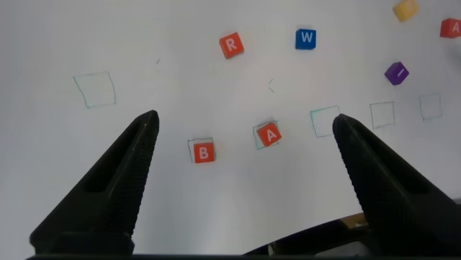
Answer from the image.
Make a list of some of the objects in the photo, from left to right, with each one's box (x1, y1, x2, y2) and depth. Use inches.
- red letter cube: [194, 142, 215, 163], 14.4 in
- red letter cube: [220, 32, 244, 58], 14.3 in
- red letter cube: [257, 122, 282, 147], 15.1 in
- blue letter cube: [295, 29, 316, 50], 15.1 in
- purple cube: [385, 61, 409, 85], 16.5 in

